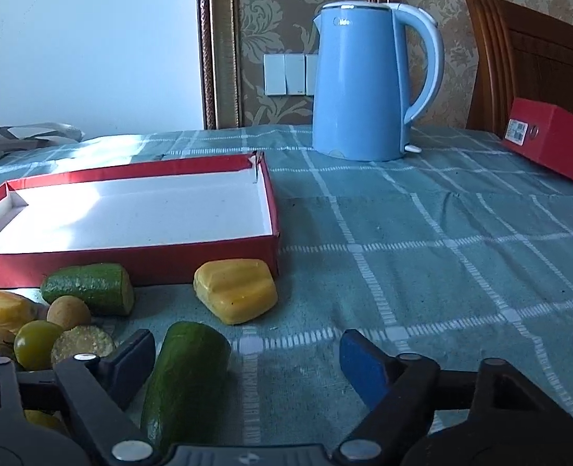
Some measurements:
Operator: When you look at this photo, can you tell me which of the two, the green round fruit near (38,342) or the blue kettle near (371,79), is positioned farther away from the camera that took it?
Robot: blue kettle
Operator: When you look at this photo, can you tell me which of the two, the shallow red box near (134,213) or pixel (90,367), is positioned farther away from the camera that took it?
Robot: shallow red box near (134,213)
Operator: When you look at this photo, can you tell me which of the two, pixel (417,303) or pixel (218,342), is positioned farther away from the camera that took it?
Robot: pixel (417,303)
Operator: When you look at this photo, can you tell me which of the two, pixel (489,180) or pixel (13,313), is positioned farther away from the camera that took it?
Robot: pixel (489,180)
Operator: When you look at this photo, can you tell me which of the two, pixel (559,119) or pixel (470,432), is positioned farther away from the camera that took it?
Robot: pixel (559,119)
